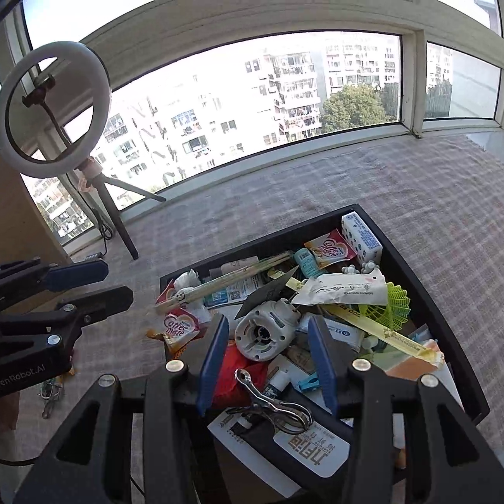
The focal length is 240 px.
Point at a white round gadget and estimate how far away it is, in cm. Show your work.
Location: (265, 331)
Opposite edges: (240, 351), (294, 308)
Size in pixels = sqrt((294 - 240)**2 + (351 - 308)**2) = 69 px
Actual size ~ 7.2 cm
Distance = focal length * actual size / size in pixels = 240 * 7.2 / 69 = 25.0 cm
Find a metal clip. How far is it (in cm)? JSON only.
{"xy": [289, 417], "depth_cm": 16.6}
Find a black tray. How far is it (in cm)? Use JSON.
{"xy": [291, 239], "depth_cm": 34.1}
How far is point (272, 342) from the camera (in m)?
0.23
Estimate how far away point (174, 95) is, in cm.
37.7
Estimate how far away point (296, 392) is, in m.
0.21
